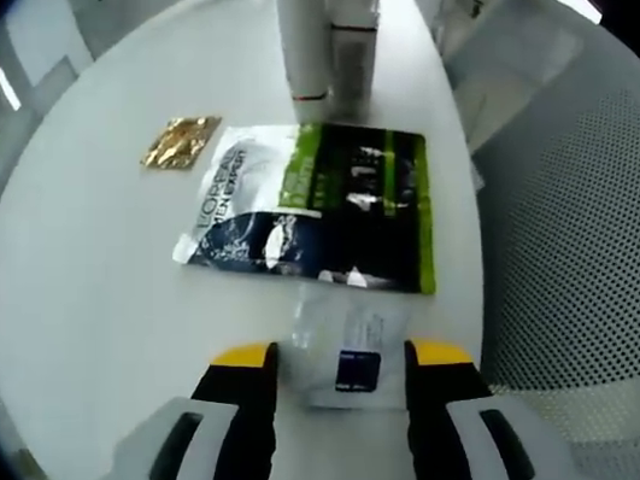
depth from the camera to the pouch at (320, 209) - 15.2 cm.
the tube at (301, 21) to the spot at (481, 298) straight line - 18.8 cm.
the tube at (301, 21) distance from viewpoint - 10.1 cm.
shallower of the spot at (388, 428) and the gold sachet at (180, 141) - The spot at (388, 428).
